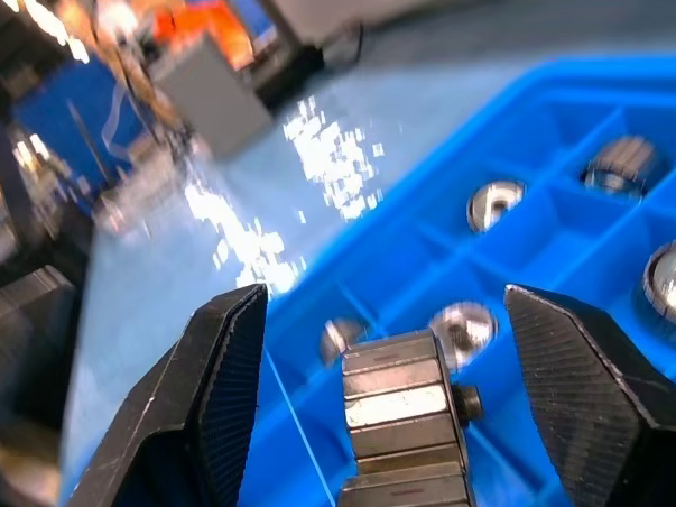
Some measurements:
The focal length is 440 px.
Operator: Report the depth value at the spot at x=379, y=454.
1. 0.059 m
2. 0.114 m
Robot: 2.
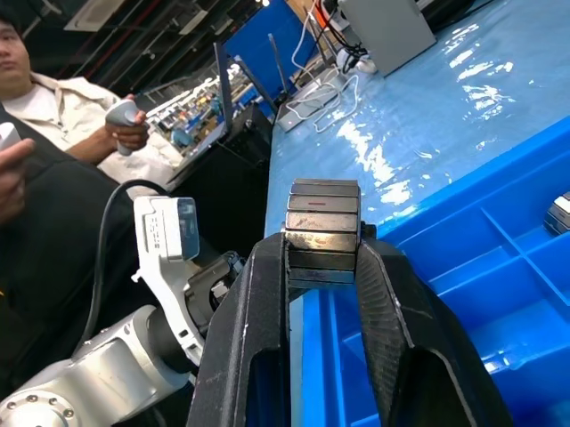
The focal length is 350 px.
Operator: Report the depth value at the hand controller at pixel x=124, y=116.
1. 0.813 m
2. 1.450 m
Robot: 1.
